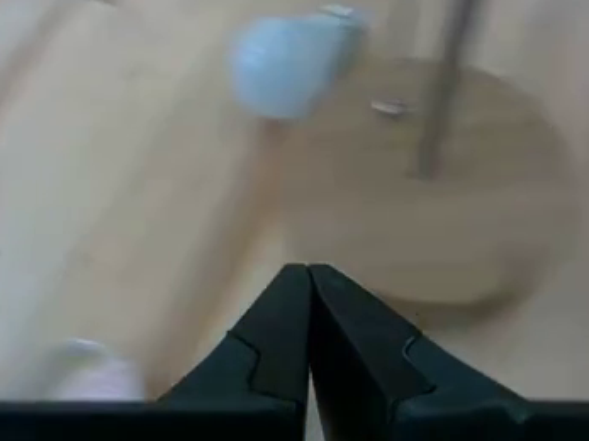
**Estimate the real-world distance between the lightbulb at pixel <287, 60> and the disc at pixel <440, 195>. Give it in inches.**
I'd say 4.2in.

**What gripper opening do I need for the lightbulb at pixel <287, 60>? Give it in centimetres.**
Maybe 5.3cm.

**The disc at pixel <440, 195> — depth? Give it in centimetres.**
About 25.9cm from the camera.

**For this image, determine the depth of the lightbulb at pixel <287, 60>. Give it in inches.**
Estimated at 11.6in.

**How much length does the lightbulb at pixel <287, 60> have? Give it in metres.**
Somewhere around 0.076m.

